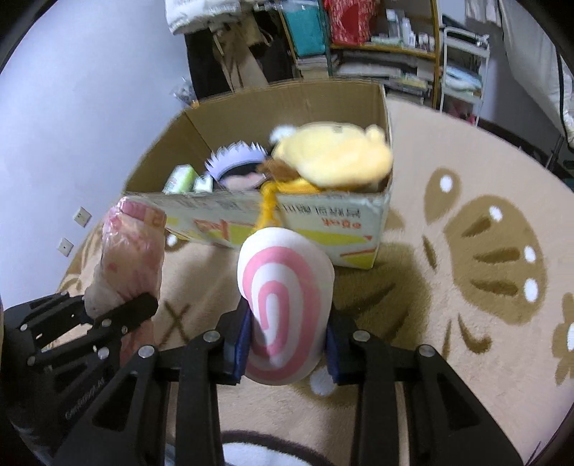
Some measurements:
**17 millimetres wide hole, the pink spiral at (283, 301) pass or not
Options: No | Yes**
No

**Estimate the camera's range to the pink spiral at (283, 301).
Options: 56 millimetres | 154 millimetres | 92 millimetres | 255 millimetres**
92 millimetres

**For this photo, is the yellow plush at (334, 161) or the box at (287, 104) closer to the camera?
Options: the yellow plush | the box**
the yellow plush

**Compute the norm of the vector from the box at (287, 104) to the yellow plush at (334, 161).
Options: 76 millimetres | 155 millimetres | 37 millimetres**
155 millimetres

